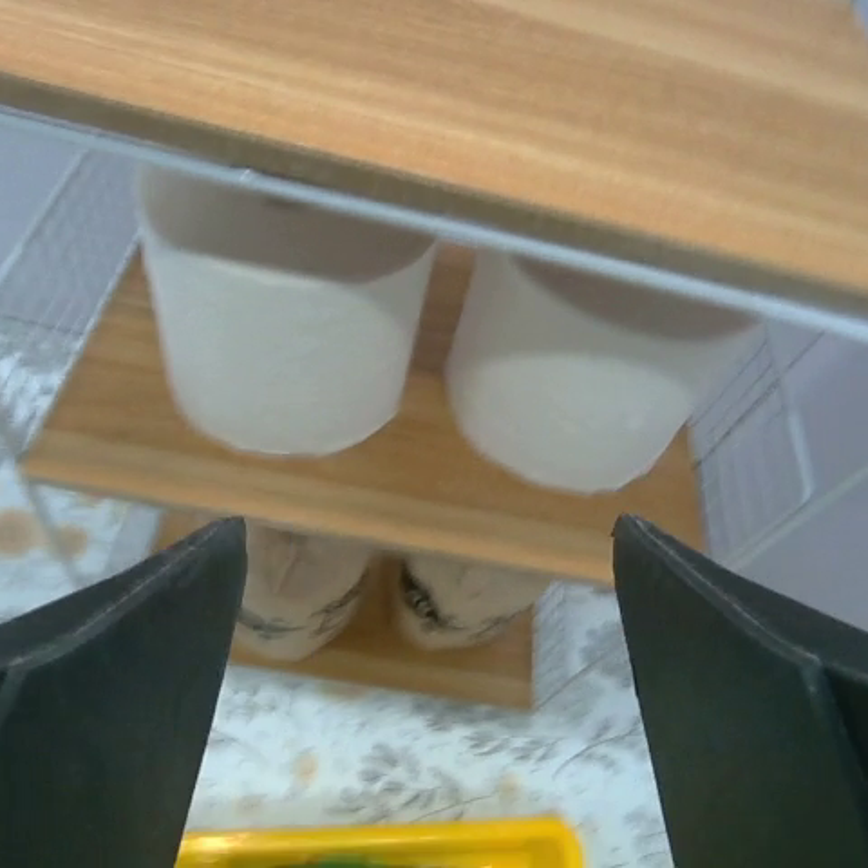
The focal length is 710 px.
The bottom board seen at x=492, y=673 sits 396 mm from the gripper's fingertips.
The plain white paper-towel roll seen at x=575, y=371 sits 131 mm from the gripper's fingertips.
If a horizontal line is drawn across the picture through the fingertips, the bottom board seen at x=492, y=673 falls below it.
